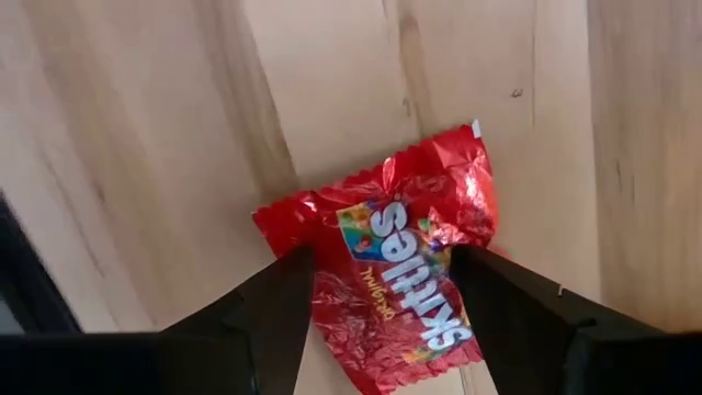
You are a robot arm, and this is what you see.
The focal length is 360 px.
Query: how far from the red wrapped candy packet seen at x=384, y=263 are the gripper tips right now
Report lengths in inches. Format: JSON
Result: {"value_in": 0.2}
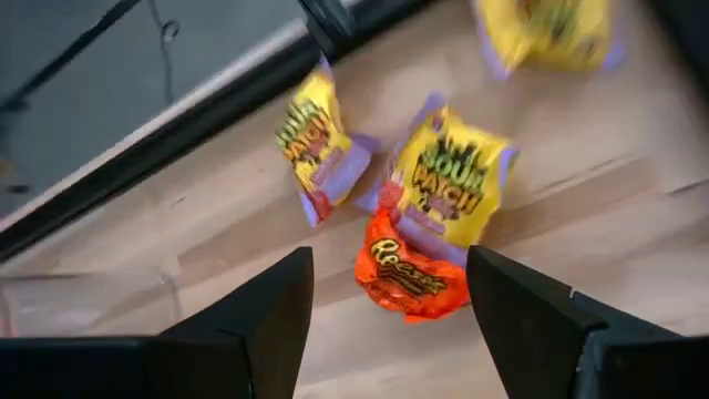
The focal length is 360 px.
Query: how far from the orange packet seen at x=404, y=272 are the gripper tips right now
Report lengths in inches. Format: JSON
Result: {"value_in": 3.1}
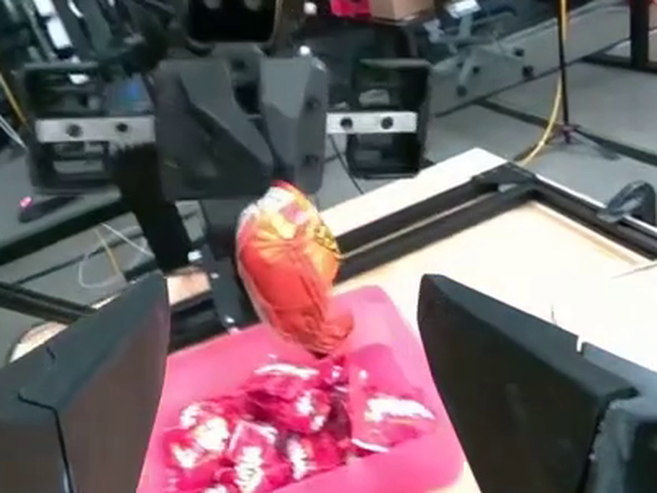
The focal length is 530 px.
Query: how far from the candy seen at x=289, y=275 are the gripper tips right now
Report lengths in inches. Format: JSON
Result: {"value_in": 2.2}
